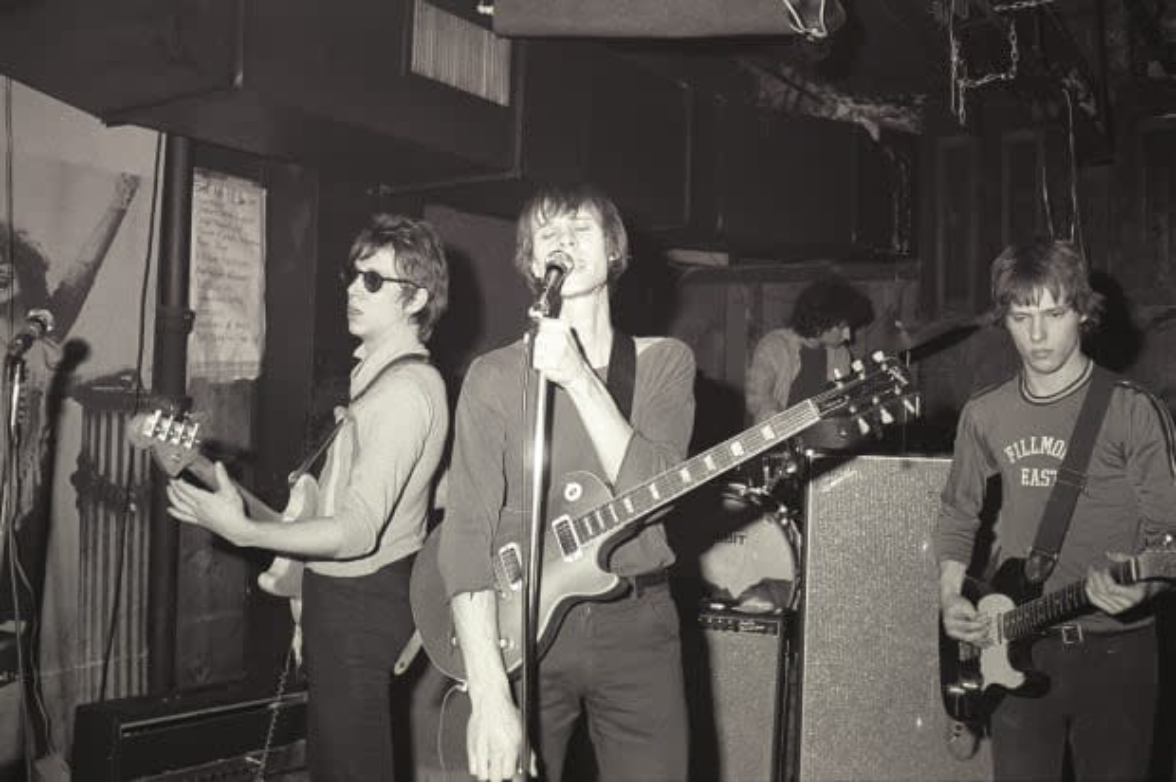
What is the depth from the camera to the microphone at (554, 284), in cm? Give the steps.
Edges: (561, 250), (543, 317)
True size parallel to the image plane: about 13.6 cm
Size in the image = sqrt((561 - 543)^2 + (317 - 250)^2) = 69 px
Focal length: about 970 px
Distance = focal length * true size / size in the image = 970 * 13.6 / 69 = 191.2 cm
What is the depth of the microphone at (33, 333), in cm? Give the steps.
Edges: (47, 309), (18, 358)
True size parallel to the image plane: about 19.4 cm
Size in the image = sqrt((47 - 18)^2 + (358 - 309)^2) = 57 px
Distance = focal length * true size / size in the image = 970 * 19.4 / 57 = 330.1 cm
